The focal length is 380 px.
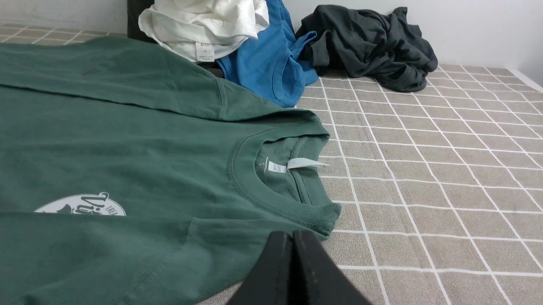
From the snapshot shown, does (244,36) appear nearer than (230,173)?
No

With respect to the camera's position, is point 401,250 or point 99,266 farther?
point 401,250

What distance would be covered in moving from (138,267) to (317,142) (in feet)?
0.799

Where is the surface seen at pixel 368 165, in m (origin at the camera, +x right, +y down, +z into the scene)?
(0.098, 0.007, 0.424)

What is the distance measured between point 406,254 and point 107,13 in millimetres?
647

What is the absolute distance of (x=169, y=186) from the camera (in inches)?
14.40

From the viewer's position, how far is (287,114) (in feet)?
1.568

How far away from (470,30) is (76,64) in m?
0.623

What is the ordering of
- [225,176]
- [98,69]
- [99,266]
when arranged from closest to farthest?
[99,266] → [225,176] → [98,69]

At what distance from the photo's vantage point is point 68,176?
0.362m

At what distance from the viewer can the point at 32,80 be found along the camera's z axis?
458 mm

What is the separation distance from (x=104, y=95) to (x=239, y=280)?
0.955 feet

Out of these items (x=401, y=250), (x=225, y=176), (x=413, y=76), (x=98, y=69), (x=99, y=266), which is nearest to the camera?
(x=99, y=266)

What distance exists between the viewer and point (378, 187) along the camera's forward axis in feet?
1.288

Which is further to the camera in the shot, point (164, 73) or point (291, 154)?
point (164, 73)

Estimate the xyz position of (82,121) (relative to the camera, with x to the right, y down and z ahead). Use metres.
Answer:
(-0.205, -0.040, 0.403)

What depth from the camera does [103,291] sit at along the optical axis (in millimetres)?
270

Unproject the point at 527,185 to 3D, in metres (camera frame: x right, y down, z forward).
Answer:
(0.266, 0.028, 0.415)

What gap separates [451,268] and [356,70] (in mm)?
363

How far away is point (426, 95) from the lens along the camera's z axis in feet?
1.918

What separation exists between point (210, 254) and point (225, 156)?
0.135 m

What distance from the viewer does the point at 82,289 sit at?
26.9 centimetres

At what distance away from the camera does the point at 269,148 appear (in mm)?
435
